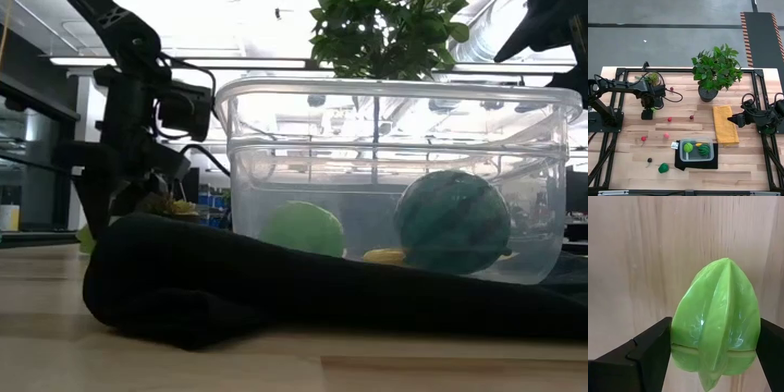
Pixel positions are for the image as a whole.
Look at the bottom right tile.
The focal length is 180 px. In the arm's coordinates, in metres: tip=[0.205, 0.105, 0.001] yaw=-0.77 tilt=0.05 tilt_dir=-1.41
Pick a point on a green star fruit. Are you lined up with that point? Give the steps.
Green star fruit: pixel (716, 320)
Where the gripper would land: (716, 326)
Gap right in the picture ≈ -0.003 m
Gap up in the picture ≈ 0.016 m
Picture right, in the arm's axes = (cos(yaw), sin(yaw)) = (cos(-0.77), sin(-0.77)) = (0.718, -0.696)
Picture up, in the arm's axes = (-sin(yaw), cos(yaw)) = (0.696, 0.718)
Move = gap right × picture right + gap up × picture up = -0.003 × (0.718, -0.696) + 0.016 × (0.696, 0.718) = (0.009, 0.014) m
New position = tip + move = (0.205, 0.105) + (0.009, 0.014) = (0.214, 0.119) m
Length of the move = √(0.009² + 0.014²) = 0.017 m
Lined up (within 0.02 m)? 0.017 < 0.02, so yes
